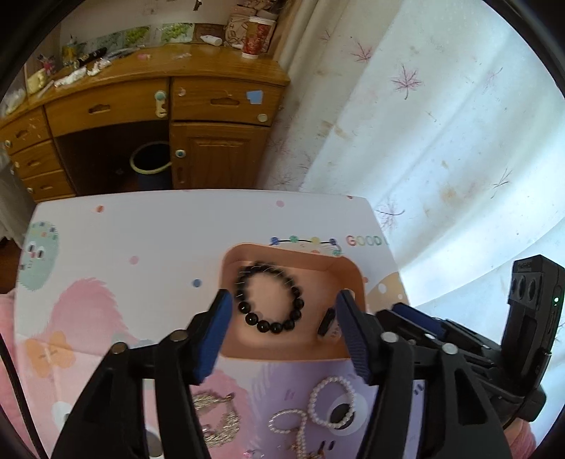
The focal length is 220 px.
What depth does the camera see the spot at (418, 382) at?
25.6 centimetres.
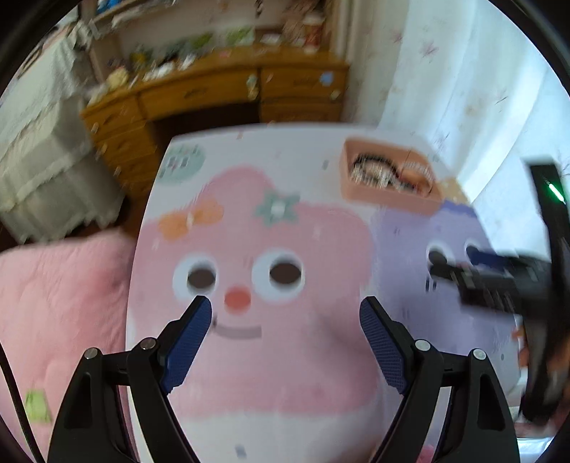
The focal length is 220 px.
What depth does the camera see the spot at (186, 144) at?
43.5 centimetres.
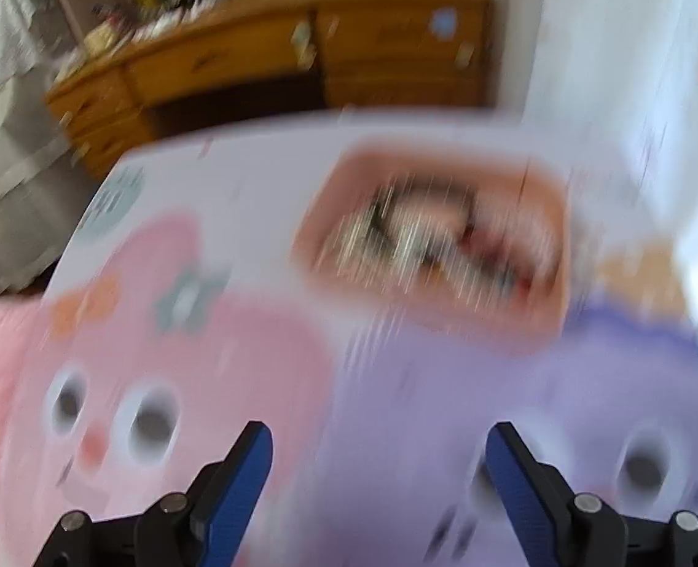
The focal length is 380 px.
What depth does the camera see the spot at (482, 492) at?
18.4 centimetres.
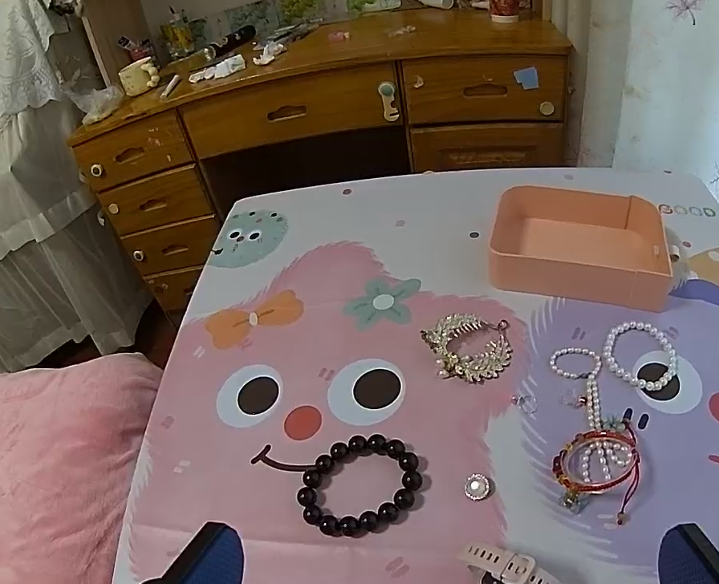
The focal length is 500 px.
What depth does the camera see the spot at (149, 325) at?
154.3 centimetres.
